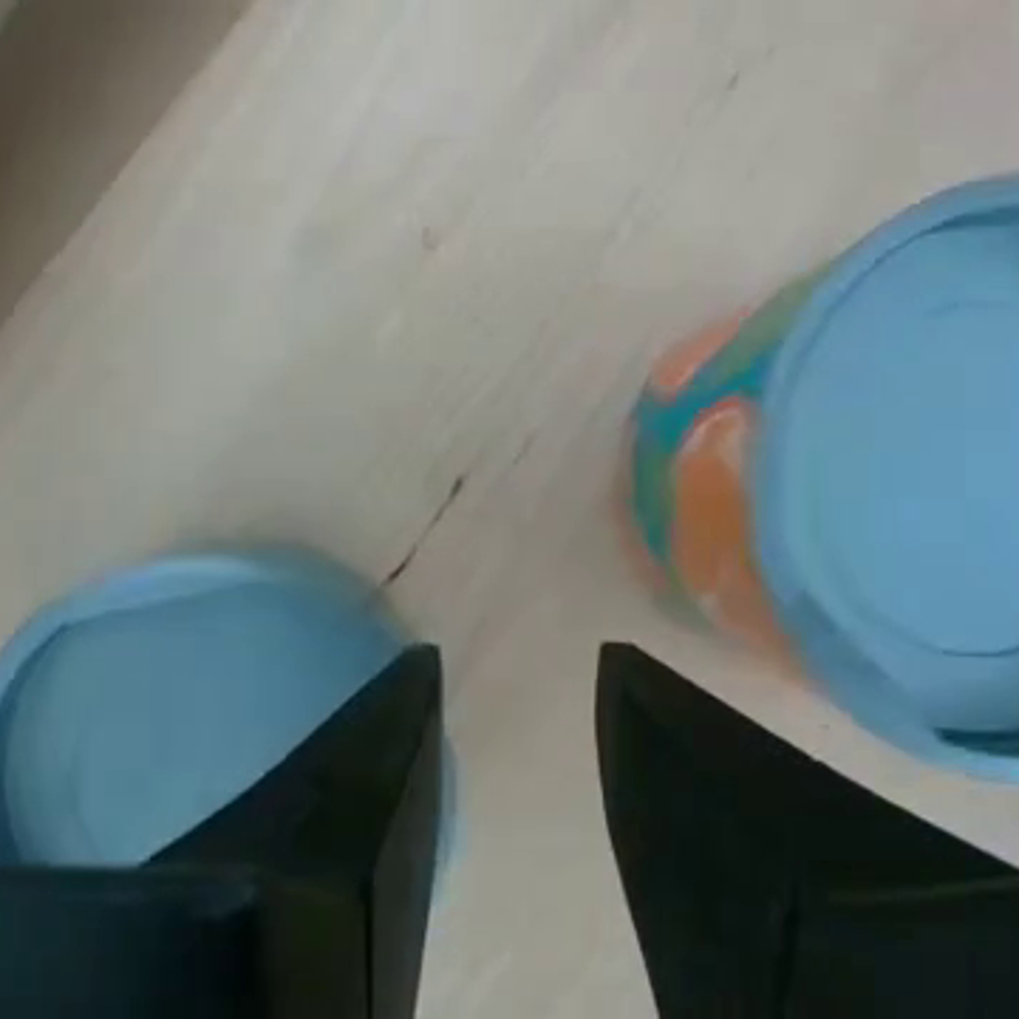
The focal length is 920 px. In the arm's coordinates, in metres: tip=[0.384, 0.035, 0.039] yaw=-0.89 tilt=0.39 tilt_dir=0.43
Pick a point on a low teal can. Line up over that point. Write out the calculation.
Low teal can: at (174, 717)
Spot straight below the gripper: (466, 642)
Gap right in the image ≈ -0.045 m
Gap up in the image ≈ -0.010 m
Image right, in the arm's axes = (cos(yaw), sin(yaw)) = (cos(-0.89), sin(-0.89)) = (0.629, -0.777)
Image up, in the arm's axes = (-sin(yaw), cos(yaw)) = (0.777, 0.629)
Move = gap right * image right + gap up * image up = -0.045 * (0.629, -0.777) + (-0.010) * (0.777, 0.629) = (-0.036, 0.029) m
New position = tip + move = (0.384, 0.035) + (-0.036, 0.029) = (0.348, 0.064) m
Length of the move = sqrt((-0.036)^2 + 0.029^2) = 0.046 m
Already lined up (within 0.02 m)? 0.046 >= 0.02, so no
